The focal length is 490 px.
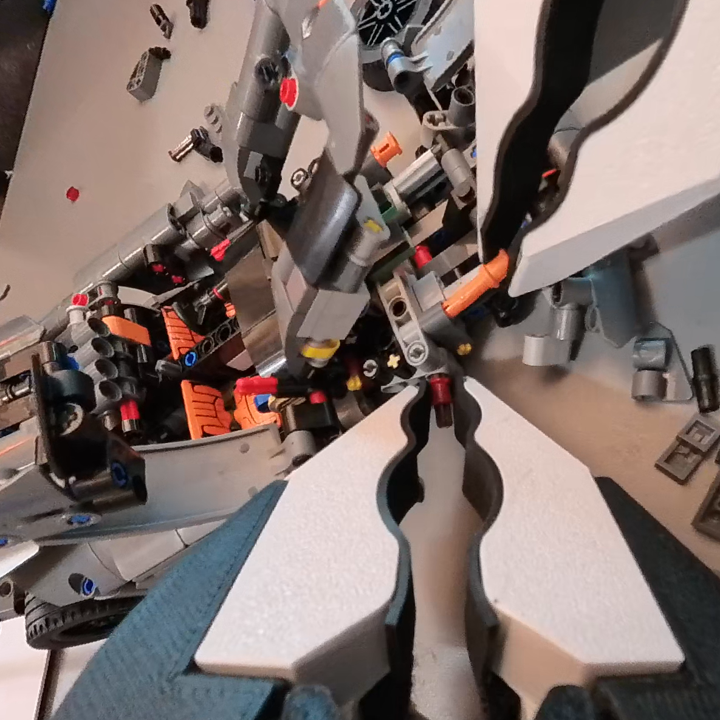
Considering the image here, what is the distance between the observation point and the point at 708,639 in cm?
5.3

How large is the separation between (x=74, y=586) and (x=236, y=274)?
11.1 cm

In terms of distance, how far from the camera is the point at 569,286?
133mm

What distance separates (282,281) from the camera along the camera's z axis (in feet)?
0.405

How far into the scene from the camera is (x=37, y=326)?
18.0 cm

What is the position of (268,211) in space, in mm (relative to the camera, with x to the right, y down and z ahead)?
(-26, -43, 165)

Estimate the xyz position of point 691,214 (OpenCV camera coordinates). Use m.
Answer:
(0.093, -0.040, 0.131)

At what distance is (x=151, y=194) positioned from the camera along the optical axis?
0.305 metres

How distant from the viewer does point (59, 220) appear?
36.1 cm

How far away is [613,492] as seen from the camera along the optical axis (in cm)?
8.2

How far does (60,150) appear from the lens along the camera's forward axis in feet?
1.279

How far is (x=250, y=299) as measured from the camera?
0.517 feet

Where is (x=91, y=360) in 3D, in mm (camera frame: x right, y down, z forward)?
(-78, 2, 165)

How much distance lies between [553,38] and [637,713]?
0.346 feet

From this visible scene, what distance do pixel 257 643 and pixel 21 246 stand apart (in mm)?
395
